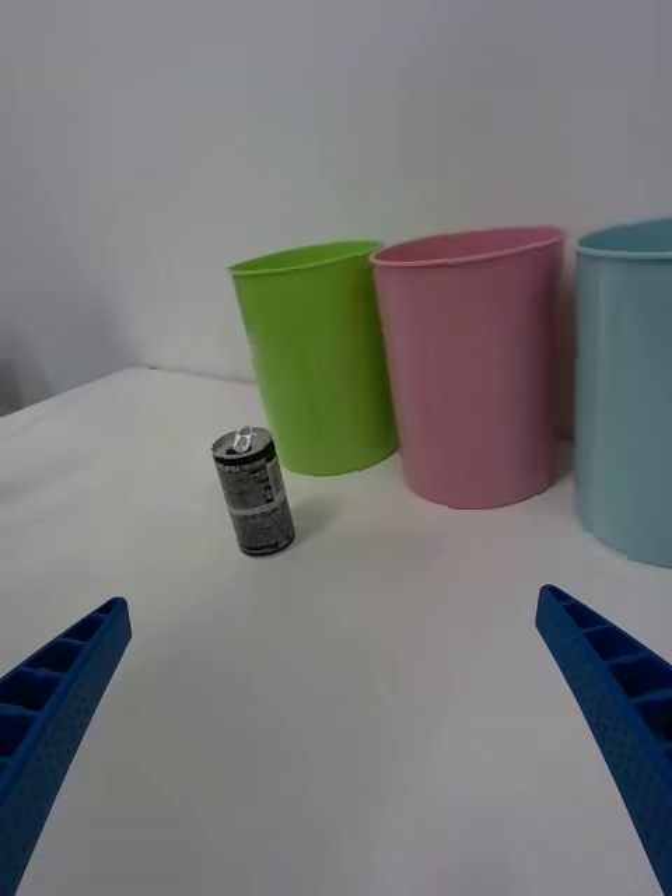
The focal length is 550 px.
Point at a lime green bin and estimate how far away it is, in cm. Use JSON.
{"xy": [315, 340], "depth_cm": 53.2}
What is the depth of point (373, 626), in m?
0.390
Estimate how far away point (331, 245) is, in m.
0.630
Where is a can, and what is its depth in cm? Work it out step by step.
Location: (248, 468)
Edges: (237, 430), (273, 553)
Span in pixels = sqrt((273 - 237)^2 + (553 - 430)^2) = 128 px
Actual span ≈ 11.2 cm
Depth = focal length * actual span / span in pixels = 550 * 11.2 / 128 = 48.1 cm
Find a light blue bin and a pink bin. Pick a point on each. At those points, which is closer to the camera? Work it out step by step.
Light blue bin: pixel (623, 290), depth ≈ 33.6 cm
Pink bin: pixel (469, 343), depth ≈ 42.9 cm
Depths: 33.6 < 42.9
Closer to the camera: light blue bin
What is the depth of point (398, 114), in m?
0.550
